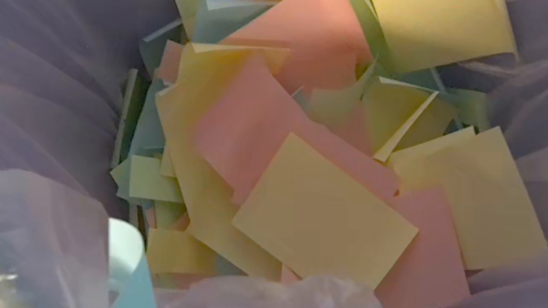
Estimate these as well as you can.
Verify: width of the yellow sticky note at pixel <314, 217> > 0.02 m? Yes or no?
Yes
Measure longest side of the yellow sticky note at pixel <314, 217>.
Approximately 0.071 m
